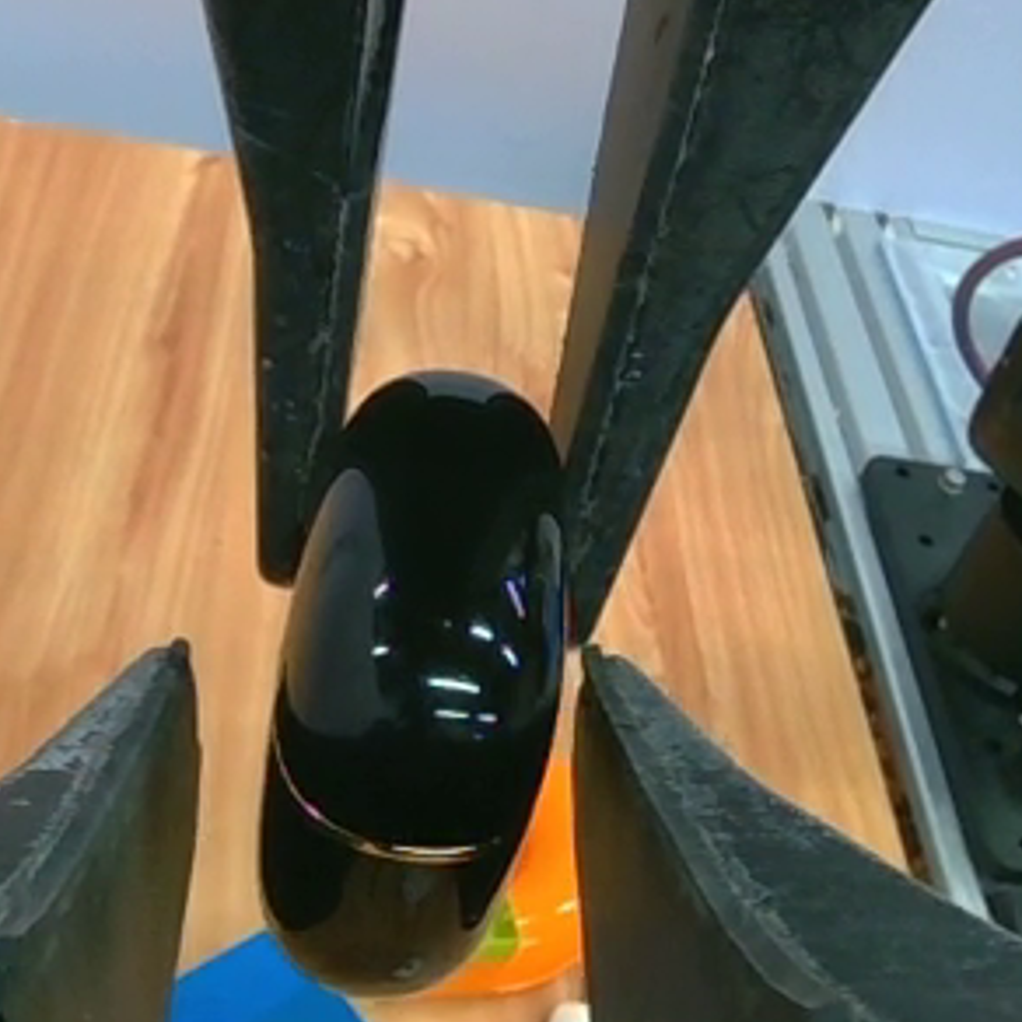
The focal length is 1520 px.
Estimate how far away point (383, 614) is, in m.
0.12
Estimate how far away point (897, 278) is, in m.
0.75
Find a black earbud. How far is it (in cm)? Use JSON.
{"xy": [432, 610], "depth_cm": 11.9}
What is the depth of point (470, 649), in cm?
11.7
